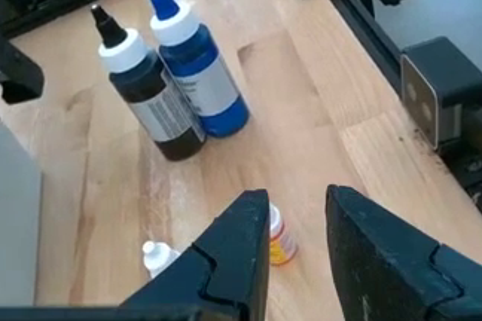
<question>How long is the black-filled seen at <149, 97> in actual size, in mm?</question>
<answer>117</answer>
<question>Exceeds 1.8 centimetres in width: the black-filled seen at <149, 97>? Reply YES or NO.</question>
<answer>YES.</answer>
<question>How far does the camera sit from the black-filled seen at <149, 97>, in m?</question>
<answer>0.301</answer>
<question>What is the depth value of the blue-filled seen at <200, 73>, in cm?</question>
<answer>30.9</answer>
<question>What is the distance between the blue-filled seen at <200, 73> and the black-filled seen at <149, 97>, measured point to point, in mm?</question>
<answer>35</answer>
